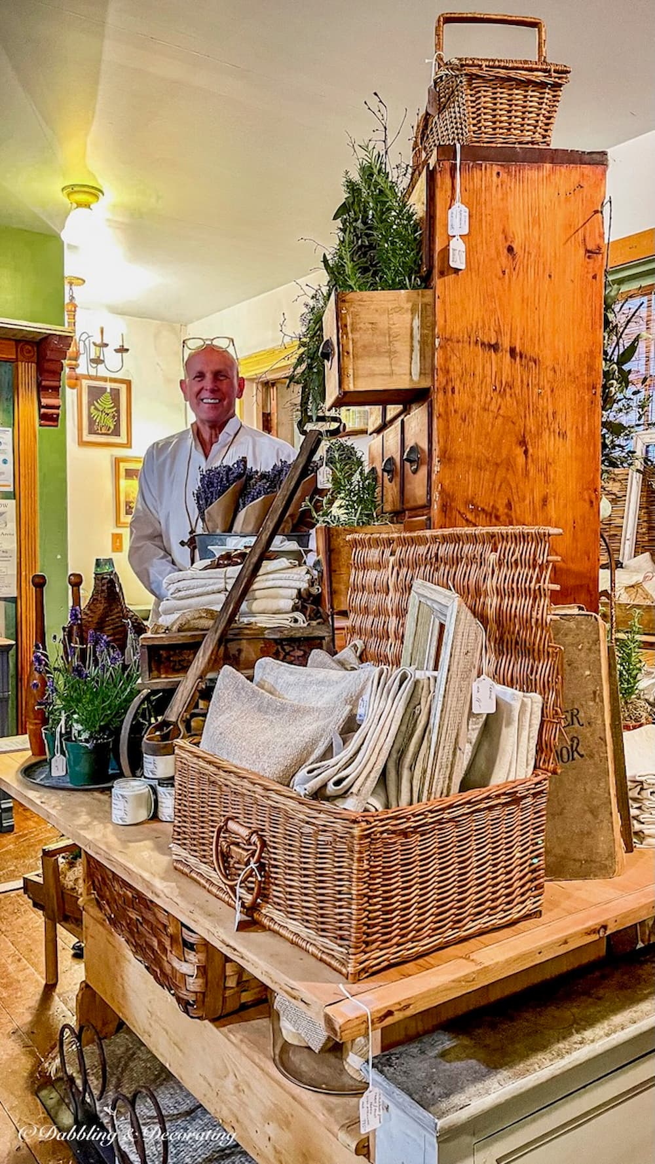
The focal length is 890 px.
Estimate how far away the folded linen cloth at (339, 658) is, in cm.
150.7
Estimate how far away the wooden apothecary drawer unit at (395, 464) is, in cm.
165.1
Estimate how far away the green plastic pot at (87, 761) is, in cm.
172.5
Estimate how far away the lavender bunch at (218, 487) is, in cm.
209.6
